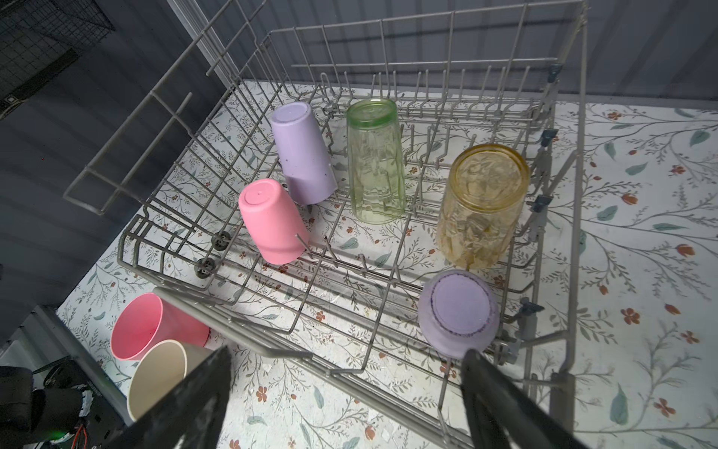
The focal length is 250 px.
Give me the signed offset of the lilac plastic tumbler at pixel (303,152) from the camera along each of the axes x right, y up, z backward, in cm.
(-6.2, 8.8, -34.9)
